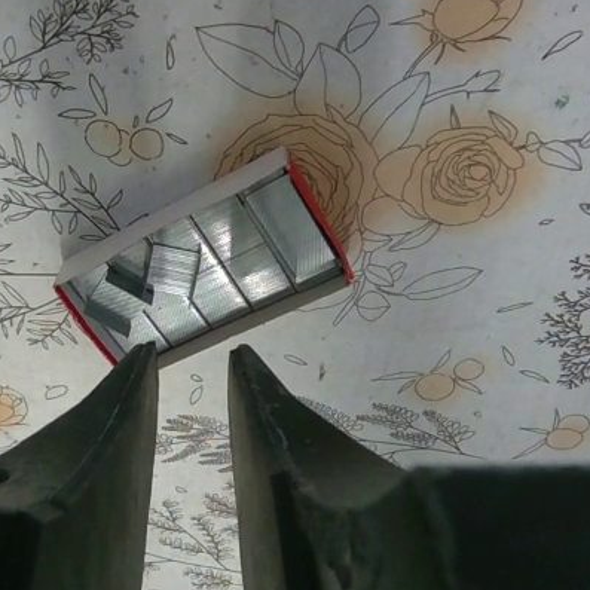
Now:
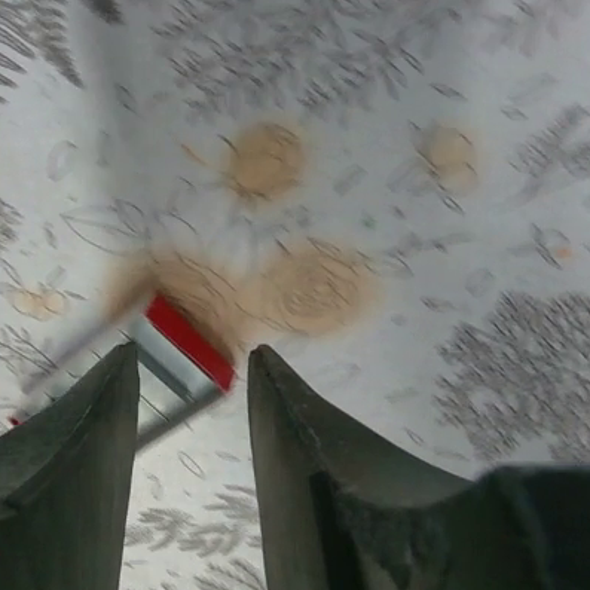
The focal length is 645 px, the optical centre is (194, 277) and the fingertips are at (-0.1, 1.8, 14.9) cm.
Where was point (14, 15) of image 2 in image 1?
out of view
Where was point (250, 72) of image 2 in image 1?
out of view
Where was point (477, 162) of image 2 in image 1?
out of view
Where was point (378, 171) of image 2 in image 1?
out of view
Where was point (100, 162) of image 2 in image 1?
out of view
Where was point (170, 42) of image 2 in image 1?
out of view
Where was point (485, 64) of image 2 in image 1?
out of view
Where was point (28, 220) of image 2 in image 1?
[147, 25]
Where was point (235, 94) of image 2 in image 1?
out of view
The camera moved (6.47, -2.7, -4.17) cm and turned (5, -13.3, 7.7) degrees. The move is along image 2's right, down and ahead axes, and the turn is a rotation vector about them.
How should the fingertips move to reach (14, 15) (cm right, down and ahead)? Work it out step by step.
Match in image 1: out of view, so can't triangulate
Estimated depth ≈ 16.1 cm
Right of the camera = (x - centre x) · depth / focal length = (14 - 194) · 16.1 / 645 = -4.5 cm
Down from the camera = (y - centre y) · depth / focal length = (15 - 277) · 16.1 / 645 = -6.5 cm
Offset = (right, down, depth) - fingertips = (-4.5, -6.5, 16.1) - (-0.1, 1.8, 14.9) = (-4.4, -8.3, 1.2) cm
Between the fingers? no
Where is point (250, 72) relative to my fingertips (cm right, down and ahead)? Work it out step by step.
Match in image 1: out of view, so can't triangulate
Estimated depth ≈ 15.6 cm
Right of the camera = (x - centre x) · depth / focal length = (250 - 194) · 15.6 / 645 = 1.4 cm
Down from the camera = (y - centre y) · depth / focal length = (72 - 277) · 15.6 / 645 = -5.0 cm
Offset = (right, down, depth) - fingertips = (1.4, -5.0, 15.6) - (-0.1, 1.8, 14.9) = (1.5, -6.8, 0.7) cm
Between the fingers? no
